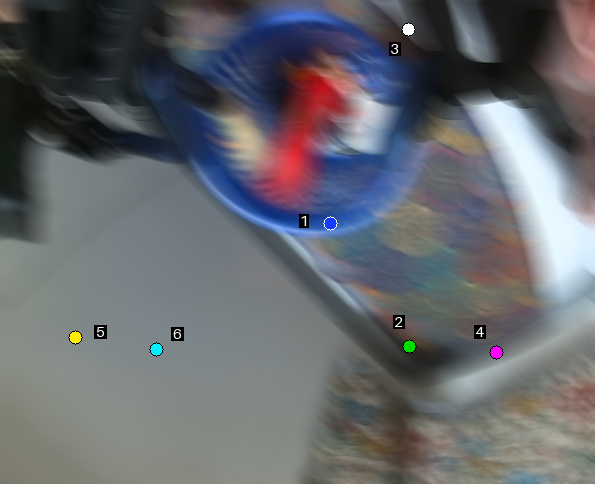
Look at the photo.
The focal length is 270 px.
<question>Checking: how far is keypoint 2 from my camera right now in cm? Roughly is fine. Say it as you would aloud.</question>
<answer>Seventy-six centimetres.</answer>
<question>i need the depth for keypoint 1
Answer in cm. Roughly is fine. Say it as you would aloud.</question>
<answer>Thirty-two centimetres.</answer>
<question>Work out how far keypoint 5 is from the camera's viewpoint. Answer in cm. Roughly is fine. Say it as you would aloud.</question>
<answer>Twenty-three centimetres.</answer>
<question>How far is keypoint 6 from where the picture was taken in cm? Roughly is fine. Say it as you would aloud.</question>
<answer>Thirty-one centimetres.</answer>
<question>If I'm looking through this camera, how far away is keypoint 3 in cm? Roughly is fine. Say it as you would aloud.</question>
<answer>Thirty-five centimetres.</answer>
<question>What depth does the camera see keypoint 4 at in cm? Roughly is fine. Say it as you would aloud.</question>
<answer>Fifty-seven centimetres.</answer>
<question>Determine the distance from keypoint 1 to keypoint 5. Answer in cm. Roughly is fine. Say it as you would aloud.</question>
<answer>Thirty-six centimetres.</answer>
